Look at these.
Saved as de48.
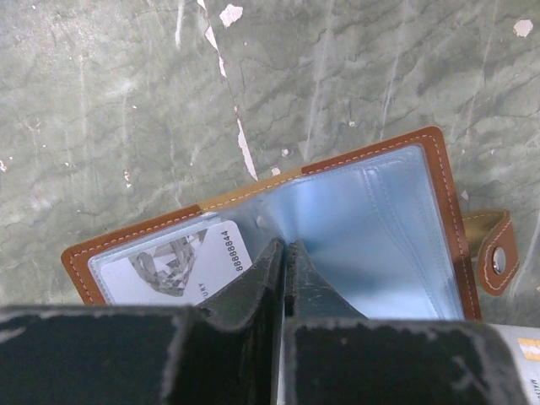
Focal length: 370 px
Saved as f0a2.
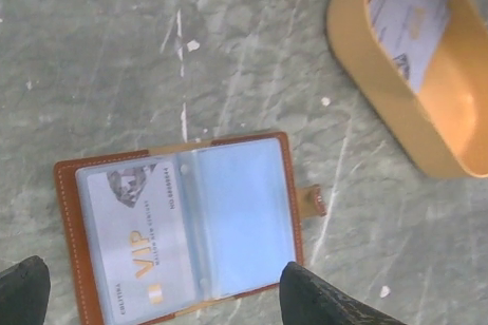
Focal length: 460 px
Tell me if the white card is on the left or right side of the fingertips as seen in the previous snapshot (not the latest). left
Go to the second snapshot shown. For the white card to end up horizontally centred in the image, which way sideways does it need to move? left
